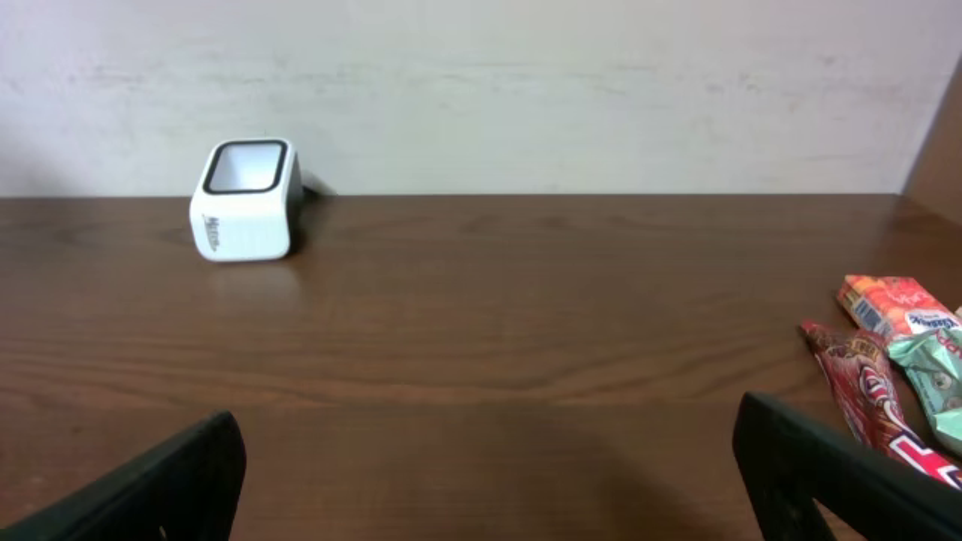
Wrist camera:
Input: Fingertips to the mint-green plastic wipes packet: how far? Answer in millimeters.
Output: 379 millimetres
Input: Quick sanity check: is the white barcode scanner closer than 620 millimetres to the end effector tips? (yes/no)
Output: yes
